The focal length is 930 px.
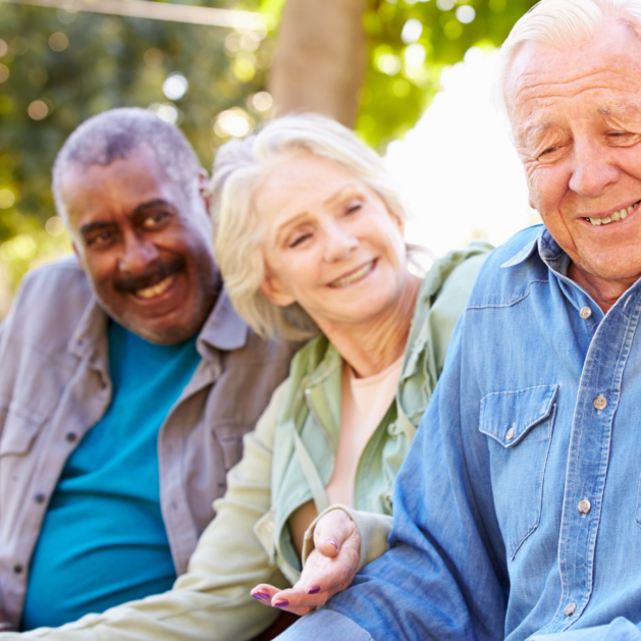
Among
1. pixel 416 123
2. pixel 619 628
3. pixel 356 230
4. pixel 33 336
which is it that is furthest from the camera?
pixel 416 123

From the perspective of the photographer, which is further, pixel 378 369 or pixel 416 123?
pixel 416 123

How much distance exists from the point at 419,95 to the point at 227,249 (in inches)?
98.3

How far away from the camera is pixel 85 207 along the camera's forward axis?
3034 millimetres

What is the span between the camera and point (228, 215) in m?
2.82

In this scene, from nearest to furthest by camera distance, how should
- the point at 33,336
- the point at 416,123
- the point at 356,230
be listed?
the point at 356,230 < the point at 33,336 < the point at 416,123

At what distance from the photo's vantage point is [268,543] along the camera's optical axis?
100 inches

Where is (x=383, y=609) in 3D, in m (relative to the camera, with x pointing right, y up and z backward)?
(0.13, -0.59, -1.88)

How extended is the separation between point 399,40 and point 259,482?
2.79 m

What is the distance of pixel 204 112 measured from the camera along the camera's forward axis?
10192 mm

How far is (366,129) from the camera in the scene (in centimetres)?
502

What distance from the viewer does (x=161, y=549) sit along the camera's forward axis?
2.90m

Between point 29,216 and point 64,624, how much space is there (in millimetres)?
8210

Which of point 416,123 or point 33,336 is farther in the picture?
point 416,123

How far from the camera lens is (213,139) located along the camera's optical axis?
410 inches

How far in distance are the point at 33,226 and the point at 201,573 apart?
9182 mm

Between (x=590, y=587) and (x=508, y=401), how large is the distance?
0.39 meters

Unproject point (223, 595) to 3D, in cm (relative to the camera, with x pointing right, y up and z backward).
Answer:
(-26, -75, -254)

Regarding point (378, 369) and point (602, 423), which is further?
point (378, 369)

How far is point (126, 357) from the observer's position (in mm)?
3286

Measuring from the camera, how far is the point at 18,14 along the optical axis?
9.62 m

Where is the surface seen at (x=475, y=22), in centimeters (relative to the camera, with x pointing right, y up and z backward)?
(69, 133, -415)

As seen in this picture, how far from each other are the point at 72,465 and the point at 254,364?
699mm
